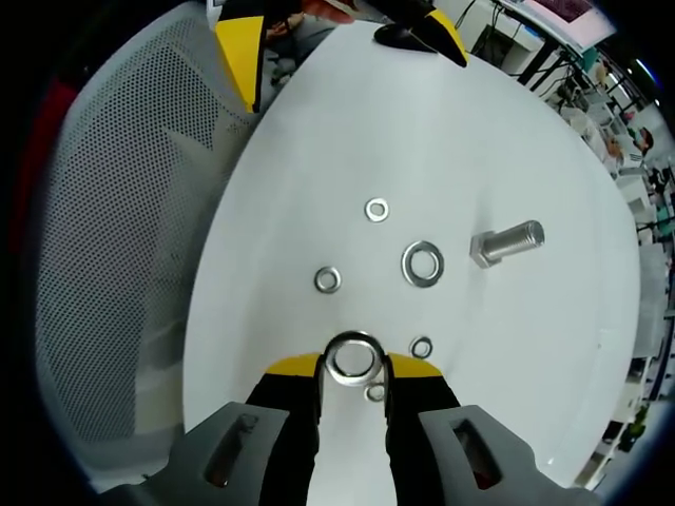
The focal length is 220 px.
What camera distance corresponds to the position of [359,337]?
12.8 cm

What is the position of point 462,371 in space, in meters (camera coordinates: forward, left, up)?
(0.157, -0.101, -0.098)

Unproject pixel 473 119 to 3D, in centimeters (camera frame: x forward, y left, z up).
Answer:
(20.1, -15.5, 16.9)

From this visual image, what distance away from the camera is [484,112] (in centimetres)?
20.7

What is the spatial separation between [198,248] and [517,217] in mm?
325

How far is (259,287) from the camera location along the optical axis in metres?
0.16

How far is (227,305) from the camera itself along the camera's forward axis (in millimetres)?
156

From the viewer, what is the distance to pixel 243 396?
144 mm

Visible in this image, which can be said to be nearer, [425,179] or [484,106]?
[425,179]

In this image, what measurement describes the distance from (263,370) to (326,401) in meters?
0.05

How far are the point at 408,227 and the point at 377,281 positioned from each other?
0.05 meters

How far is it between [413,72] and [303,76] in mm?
145

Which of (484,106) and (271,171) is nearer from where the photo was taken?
(271,171)

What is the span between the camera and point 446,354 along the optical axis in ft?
0.52

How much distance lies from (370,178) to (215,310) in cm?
16.7

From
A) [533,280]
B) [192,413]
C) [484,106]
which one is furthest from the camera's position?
[484,106]

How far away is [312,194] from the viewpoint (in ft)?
0.57

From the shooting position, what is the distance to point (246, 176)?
173 millimetres

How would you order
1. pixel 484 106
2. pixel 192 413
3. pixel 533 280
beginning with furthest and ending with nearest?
pixel 484 106, pixel 533 280, pixel 192 413

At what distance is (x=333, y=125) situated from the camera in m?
0.18

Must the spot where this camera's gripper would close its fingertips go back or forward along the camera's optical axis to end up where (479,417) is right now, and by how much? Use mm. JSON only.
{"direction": "back", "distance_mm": 79}

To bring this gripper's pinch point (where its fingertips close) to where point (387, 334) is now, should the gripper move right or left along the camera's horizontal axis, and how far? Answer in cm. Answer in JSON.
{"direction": "right", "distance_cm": 2.7}

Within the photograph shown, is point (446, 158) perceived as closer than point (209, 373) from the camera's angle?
No

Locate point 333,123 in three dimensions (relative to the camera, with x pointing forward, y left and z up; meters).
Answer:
(0.186, 0.011, 0.128)

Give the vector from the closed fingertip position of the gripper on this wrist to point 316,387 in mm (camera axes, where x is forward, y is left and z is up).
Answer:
(-50, 15, 12)

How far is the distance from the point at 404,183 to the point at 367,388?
169mm

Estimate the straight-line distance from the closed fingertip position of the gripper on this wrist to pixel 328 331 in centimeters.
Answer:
3.7
